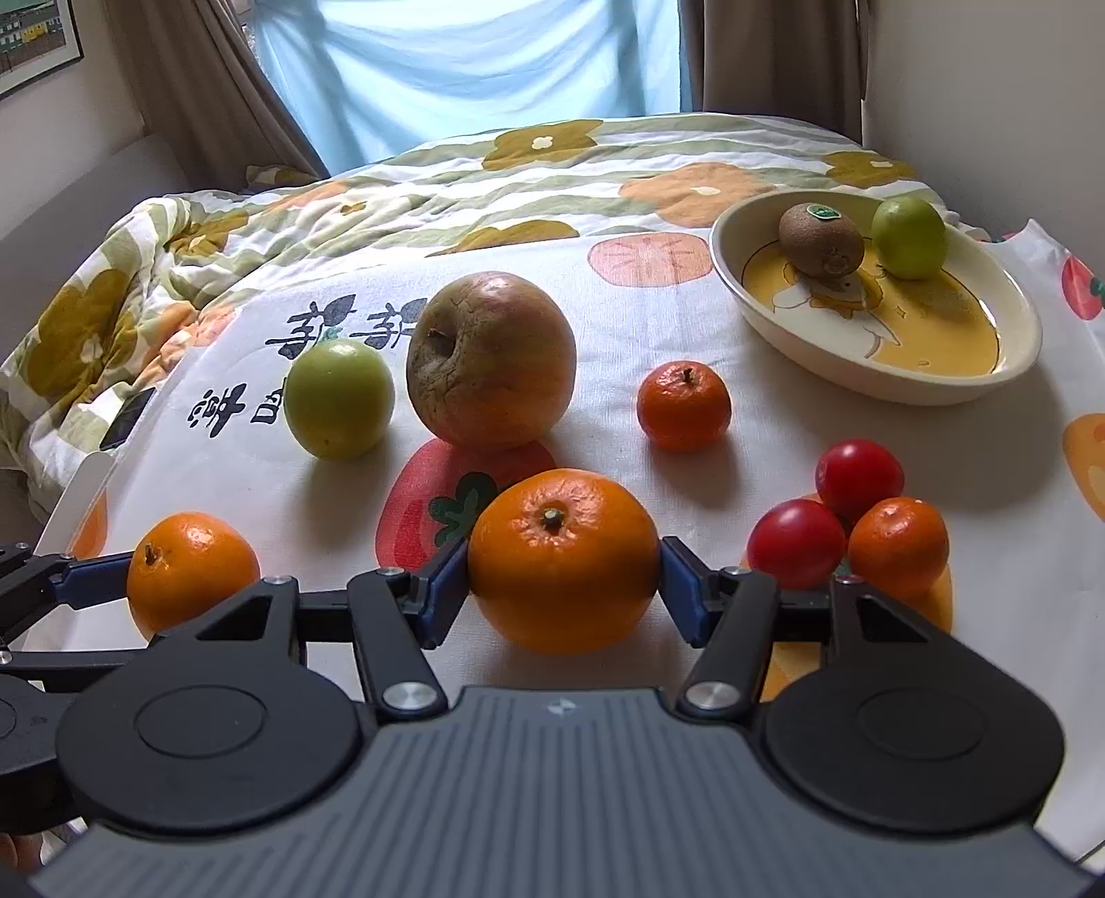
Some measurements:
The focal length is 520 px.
If the camera were level and pointing due north, would the kiwi be toward the east or west?
[1] east [2] west
[1] east
After a 90-degree clockwise rotation of the image, is the small green fruit near (x=909, y=237) positioned below or above the small mandarin near (x=684, y=406)?
[1] above [2] below
[2] below
If this photo is mirrored horizontally, which side of the small mandarin near (x=684, y=406) will the green apple near (x=339, y=399) be on, right or left?
[1] left [2] right
[2] right
On which side should I place a label so it sits over the cream oval dish near (x=995, y=377), left or right?
[1] right [2] left
[1] right
Suppose I mirror this picture across its horizontal axis. Would the green apple near (x=339, y=399) then appear on the right or left?
[1] left [2] right
[1] left
In a left-right mirrored copy of the photo, which side of the kiwi is the large wrinkled apple near (x=492, y=361) on, left or right?
[1] right [2] left
[1] right
